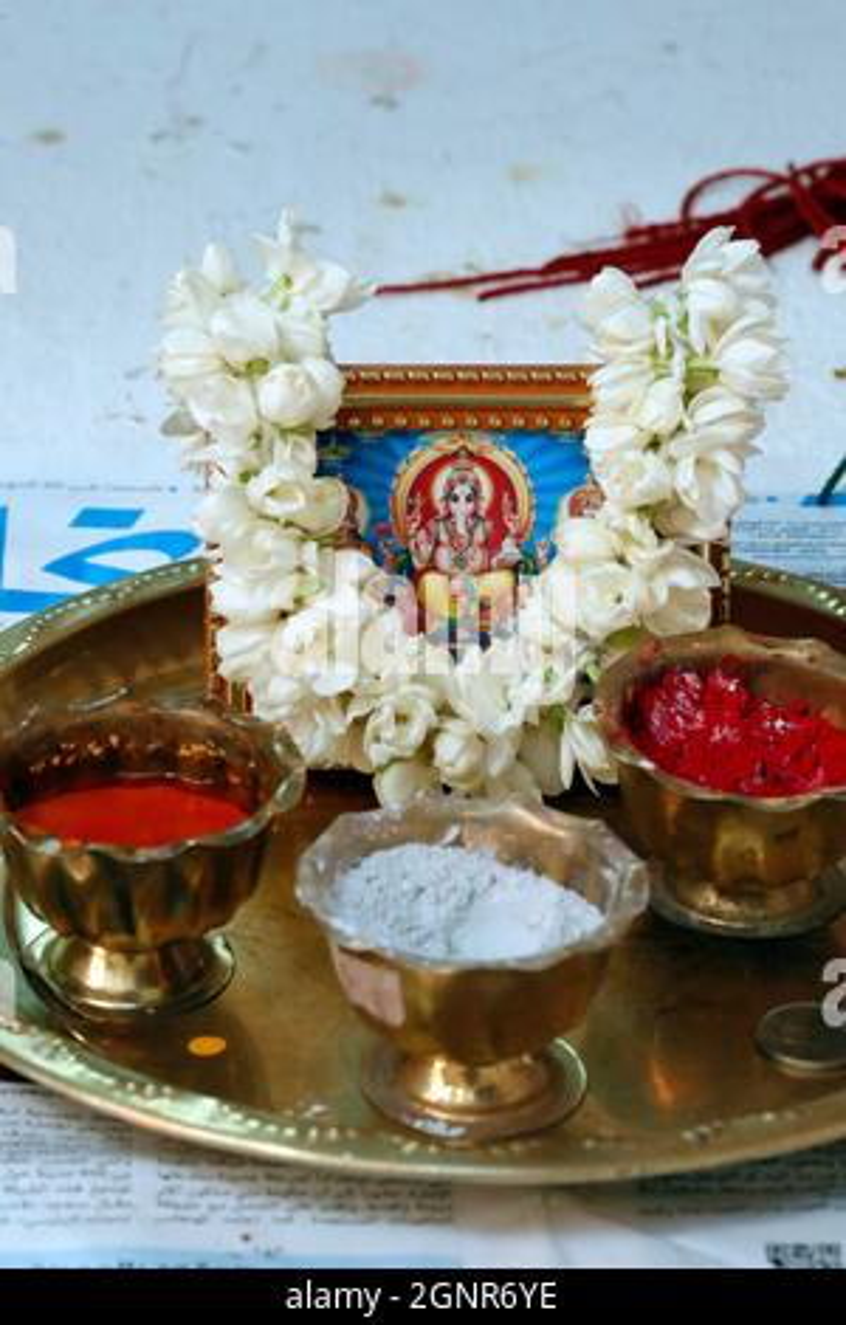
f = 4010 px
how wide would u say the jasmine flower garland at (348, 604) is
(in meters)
0.154 m

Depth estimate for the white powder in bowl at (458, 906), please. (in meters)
0.925 m

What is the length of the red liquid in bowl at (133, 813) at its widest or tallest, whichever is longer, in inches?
2.2 in

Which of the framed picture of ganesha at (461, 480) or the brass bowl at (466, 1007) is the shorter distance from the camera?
The brass bowl

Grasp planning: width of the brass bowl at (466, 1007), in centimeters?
7.8 cm

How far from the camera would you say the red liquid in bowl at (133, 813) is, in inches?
37.9 in

